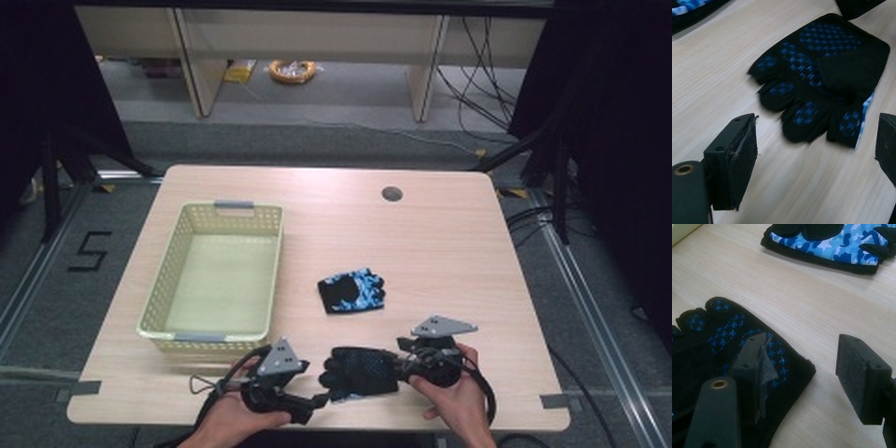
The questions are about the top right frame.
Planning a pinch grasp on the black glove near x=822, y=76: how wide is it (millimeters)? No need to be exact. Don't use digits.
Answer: Ninety millimetres.
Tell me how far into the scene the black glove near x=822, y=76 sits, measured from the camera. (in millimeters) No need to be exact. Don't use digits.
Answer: One hundred forty-nine millimetres.
